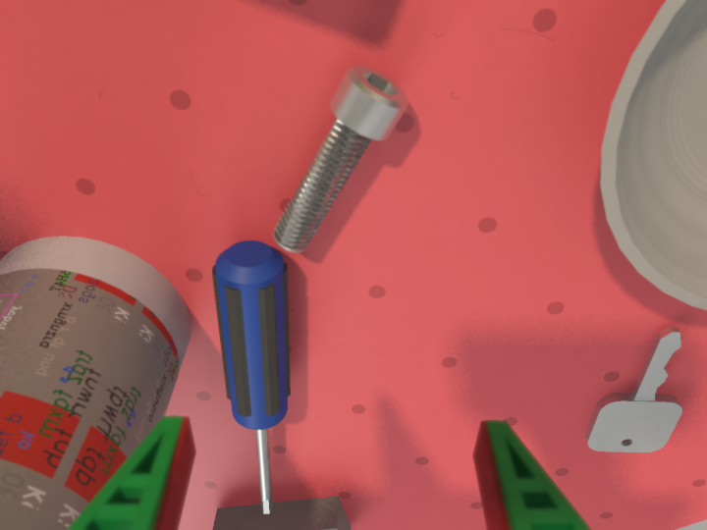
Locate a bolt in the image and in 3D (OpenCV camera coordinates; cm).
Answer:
(341, 150), at (-0.3, -2.6, 14.1)

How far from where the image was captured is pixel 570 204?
162 mm

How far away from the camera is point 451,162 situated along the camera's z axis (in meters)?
0.155

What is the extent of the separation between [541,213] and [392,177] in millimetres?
42

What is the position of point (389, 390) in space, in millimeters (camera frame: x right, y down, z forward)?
(12, 43, 208)

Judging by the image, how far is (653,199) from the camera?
14.5 cm

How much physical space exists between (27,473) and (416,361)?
0.117m

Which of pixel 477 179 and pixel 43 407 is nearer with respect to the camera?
pixel 43 407

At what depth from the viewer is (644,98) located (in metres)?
0.131

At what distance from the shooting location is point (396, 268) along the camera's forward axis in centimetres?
17.6

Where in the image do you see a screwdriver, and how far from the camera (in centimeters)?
(254, 343), 17.0 centimeters

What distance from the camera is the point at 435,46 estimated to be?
0.452ft

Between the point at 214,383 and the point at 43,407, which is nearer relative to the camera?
the point at 43,407

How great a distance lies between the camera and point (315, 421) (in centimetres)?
21.9

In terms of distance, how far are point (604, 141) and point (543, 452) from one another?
0.143 metres

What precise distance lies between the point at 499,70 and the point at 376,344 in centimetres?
9.3

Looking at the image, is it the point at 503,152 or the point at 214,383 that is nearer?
the point at 503,152

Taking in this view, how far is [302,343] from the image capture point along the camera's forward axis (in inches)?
7.70

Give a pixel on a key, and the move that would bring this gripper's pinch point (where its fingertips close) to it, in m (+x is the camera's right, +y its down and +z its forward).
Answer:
[640, 407], offset (0.099, 0.021, 0.111)

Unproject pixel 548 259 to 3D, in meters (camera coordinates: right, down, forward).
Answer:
(0.055, -0.002, 0.173)
